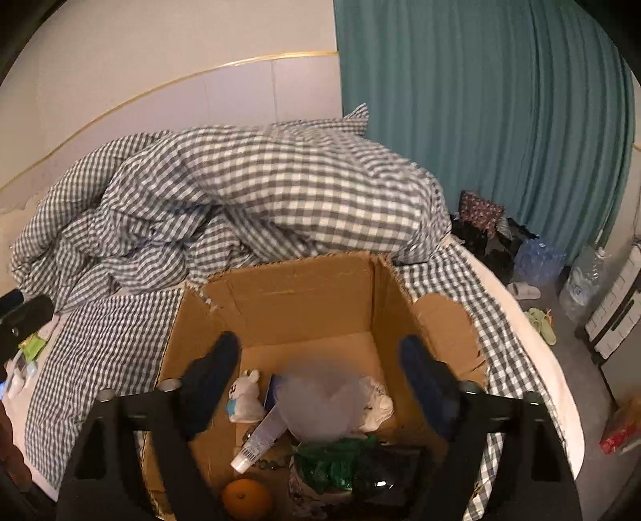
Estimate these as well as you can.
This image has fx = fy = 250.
Let me check the distance from the green wrapper at pixel <332, 460> to the white bunny toy at pixel <243, 395>. [centimeters] ~14.3 cm.
I'm trying to figure out if the white tube at pixel <260, 441> or pixel <197, 300> is closer to the camera. Which? The white tube at pixel <260, 441>.
Which sits closer to the camera, the green wrapper at pixel <332, 460> or the white bunny toy at pixel <243, 395>, in this frame? The green wrapper.
Need depth of the open cardboard box at pixel <305, 296> from the camera. [centimeters] ~32.1 cm.
Determine the distance from the open cardboard box at pixel <305, 296> to the white tube at pixel <260, 441>. [centimeters] ~19.3 cm.
Could you estimate how far pixel <147, 103> is from the camera in centimeters? ~84.4 cm.
Please tell me the depth of pixel <467, 458> as seen from the camera. [centimeters] ~4.2 cm.
